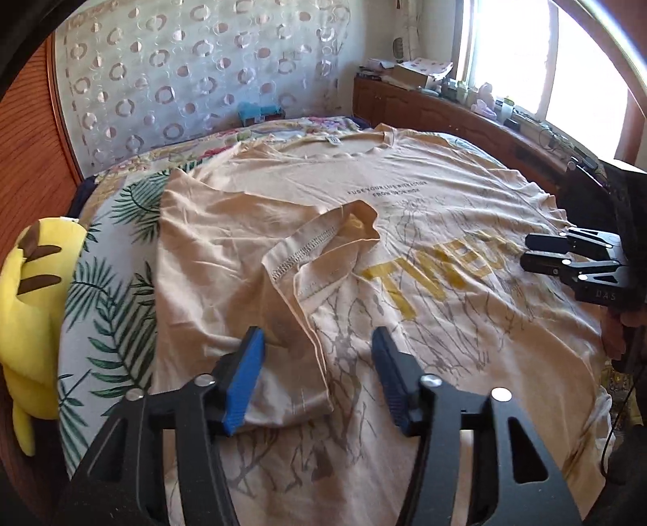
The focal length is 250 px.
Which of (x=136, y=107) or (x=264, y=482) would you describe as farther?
(x=136, y=107)

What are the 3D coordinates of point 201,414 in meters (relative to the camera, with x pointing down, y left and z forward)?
(0.040, 0.033, 0.058)

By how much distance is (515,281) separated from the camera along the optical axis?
0.547 ft

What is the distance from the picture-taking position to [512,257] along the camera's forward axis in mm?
187

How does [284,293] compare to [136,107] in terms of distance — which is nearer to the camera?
[284,293]

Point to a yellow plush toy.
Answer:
[32,291]

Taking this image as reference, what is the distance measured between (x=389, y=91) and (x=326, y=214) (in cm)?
191.0

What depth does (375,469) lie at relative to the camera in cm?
8.8

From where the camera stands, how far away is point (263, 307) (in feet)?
0.447

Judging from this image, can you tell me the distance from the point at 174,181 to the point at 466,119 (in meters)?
1.551

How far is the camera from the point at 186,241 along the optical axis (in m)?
0.166

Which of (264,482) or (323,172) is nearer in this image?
(264,482)

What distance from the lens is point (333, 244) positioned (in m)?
0.178

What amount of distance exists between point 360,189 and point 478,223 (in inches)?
5.09

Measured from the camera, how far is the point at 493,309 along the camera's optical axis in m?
0.148

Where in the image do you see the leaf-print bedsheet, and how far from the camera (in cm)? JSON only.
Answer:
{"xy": [105, 308], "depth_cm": 14.2}

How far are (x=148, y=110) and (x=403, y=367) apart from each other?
202.1 cm

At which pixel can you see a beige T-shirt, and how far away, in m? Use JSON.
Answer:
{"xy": [445, 211], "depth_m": 0.222}

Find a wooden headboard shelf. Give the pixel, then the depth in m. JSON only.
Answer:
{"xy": [477, 117], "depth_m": 0.992}

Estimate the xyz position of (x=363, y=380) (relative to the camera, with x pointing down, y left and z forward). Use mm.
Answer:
(55, -24, 119)

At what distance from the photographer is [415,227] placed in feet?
0.664
